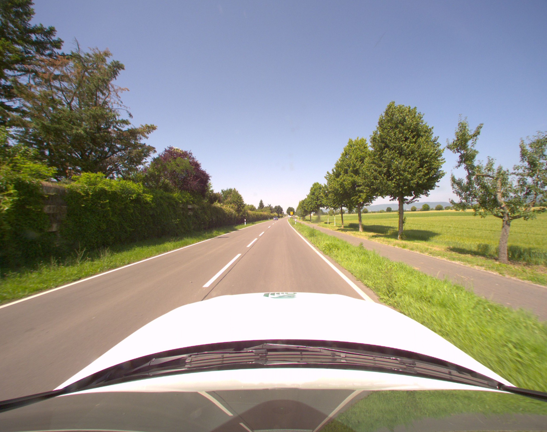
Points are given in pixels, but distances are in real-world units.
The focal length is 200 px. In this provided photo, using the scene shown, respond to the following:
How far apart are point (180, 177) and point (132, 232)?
10.5 metres

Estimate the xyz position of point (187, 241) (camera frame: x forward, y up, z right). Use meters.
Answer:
(11.94, -1.52, -5.24)

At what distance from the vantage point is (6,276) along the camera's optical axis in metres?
5.13

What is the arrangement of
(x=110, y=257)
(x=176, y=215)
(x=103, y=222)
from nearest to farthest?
(x=110, y=257) → (x=103, y=222) → (x=176, y=215)

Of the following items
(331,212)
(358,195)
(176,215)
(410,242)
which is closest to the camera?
(176,215)

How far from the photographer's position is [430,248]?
41.3 ft

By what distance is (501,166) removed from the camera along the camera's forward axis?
10.4m

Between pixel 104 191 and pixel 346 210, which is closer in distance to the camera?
pixel 104 191

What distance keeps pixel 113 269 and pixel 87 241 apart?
9.42 ft

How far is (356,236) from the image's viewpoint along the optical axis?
19.8m

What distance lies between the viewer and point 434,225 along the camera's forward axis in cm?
2812

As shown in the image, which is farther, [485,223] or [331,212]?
[331,212]

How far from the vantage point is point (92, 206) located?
26.8 ft

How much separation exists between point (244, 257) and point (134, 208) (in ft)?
22.6

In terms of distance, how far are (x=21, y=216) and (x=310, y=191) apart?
2058 inches

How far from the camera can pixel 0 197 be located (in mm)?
5539

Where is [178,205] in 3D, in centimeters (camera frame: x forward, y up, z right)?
(1556, 68, -756)

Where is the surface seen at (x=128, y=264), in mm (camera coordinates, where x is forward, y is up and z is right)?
(6861, -1649, -5001)

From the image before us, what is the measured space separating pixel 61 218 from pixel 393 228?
2935 centimetres

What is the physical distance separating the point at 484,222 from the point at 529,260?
2654 centimetres

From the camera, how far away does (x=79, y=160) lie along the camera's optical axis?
397 inches

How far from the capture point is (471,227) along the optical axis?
23628mm

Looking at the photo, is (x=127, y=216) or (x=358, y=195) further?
(x=358, y=195)
